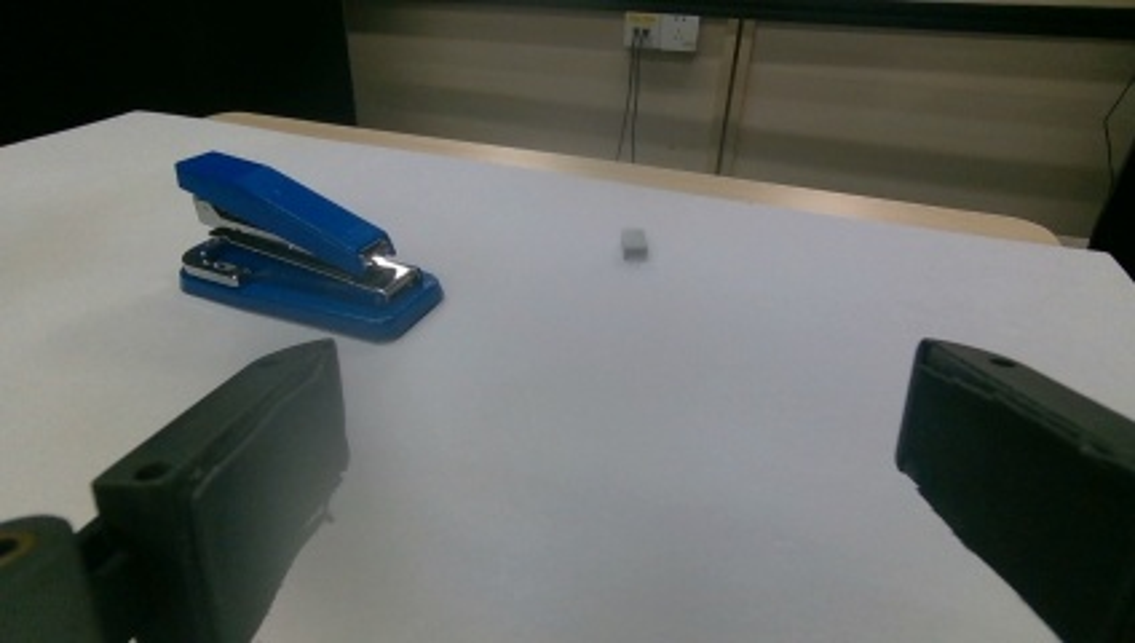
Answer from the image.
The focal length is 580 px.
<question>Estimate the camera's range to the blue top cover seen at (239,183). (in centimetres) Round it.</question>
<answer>27</answer>
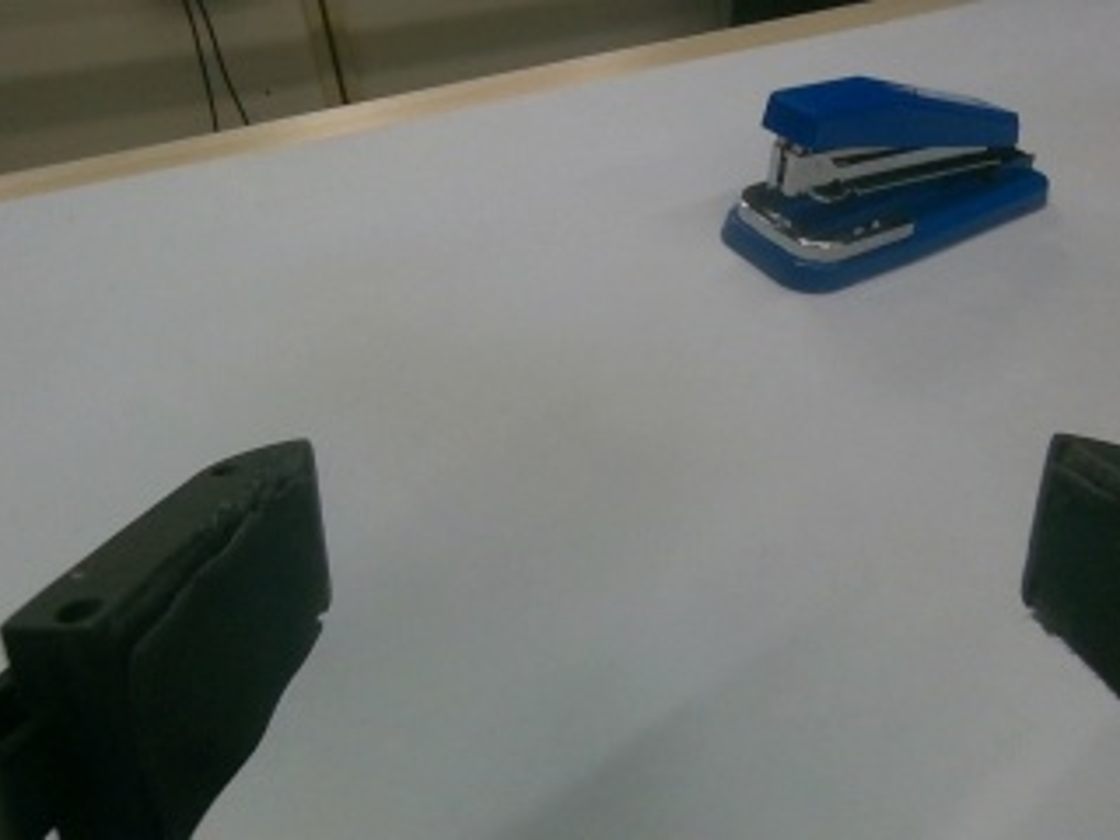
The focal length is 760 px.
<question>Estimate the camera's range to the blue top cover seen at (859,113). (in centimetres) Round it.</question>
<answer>25</answer>
